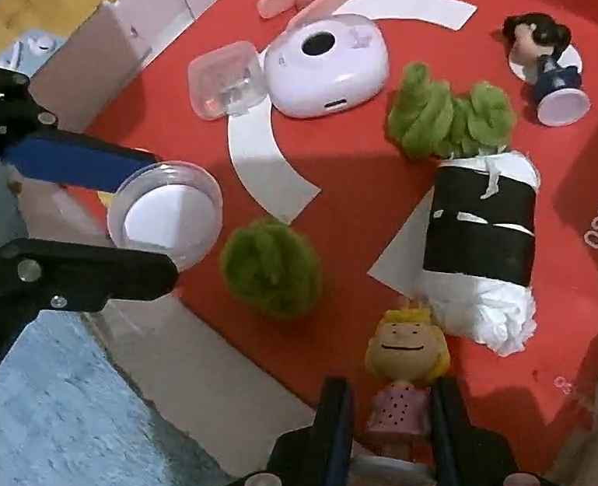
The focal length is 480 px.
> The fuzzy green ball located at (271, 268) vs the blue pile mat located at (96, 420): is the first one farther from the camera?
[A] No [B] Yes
A
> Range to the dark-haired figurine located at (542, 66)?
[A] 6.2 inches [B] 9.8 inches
A
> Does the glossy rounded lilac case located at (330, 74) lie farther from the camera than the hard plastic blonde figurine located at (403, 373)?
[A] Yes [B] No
A
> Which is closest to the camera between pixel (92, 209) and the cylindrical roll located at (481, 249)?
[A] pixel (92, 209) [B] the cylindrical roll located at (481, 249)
B
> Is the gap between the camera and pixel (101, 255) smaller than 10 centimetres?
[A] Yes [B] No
B
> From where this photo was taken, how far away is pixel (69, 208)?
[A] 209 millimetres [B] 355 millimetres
A
